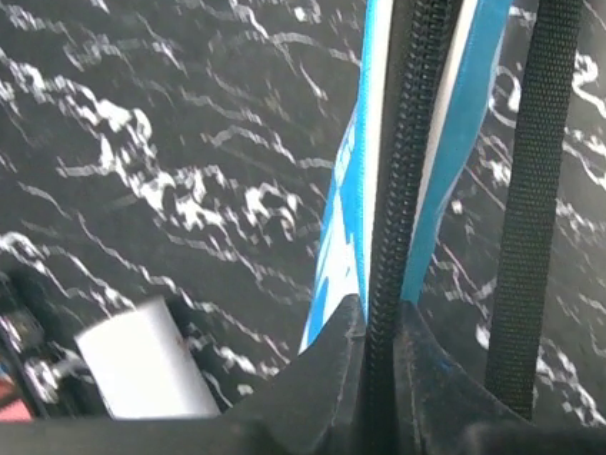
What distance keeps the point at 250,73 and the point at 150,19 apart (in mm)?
92

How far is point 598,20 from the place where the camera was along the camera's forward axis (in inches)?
14.45

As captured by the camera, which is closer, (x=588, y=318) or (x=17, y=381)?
(x=588, y=318)

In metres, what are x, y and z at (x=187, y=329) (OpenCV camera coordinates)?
(-0.086, 0.079, 0.490)

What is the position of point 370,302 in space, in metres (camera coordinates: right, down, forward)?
(0.013, 0.014, 0.118)

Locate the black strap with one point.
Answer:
(539, 173)

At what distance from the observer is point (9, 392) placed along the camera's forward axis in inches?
20.01

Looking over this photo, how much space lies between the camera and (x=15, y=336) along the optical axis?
50.3 centimetres

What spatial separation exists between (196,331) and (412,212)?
0.393 metres

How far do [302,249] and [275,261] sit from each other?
2.3cm

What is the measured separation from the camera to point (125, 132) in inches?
19.57

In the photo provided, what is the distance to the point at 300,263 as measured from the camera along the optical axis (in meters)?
0.452

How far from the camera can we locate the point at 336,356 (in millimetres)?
101

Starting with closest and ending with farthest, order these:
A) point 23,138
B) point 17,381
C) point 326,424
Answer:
point 326,424, point 17,381, point 23,138

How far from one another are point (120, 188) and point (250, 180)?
0.361 feet

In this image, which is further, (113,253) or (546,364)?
(113,253)

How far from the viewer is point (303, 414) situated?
7.8cm

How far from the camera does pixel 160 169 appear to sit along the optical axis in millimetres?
488
